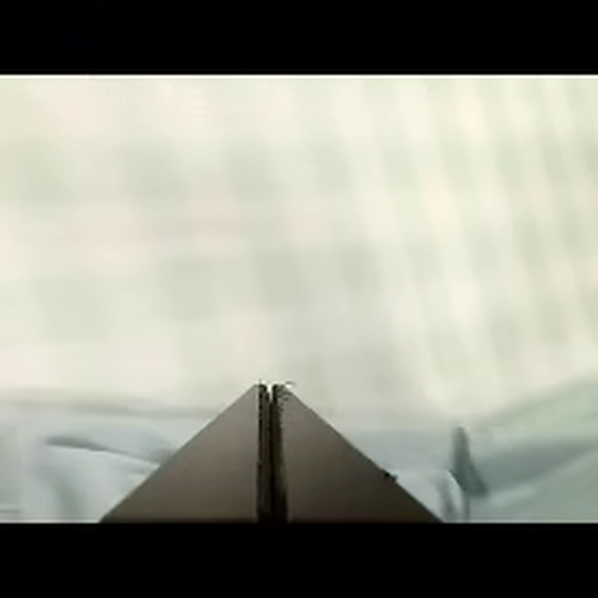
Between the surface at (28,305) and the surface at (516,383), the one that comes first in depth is the surface at (28,305).
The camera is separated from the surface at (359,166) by 51.2 cm.
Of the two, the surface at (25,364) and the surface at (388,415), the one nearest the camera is the surface at (25,364).
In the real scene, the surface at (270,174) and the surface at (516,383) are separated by 29.7 cm, point to point.
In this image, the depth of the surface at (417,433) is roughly 50.7 cm.
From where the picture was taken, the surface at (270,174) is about 46.4 cm away.
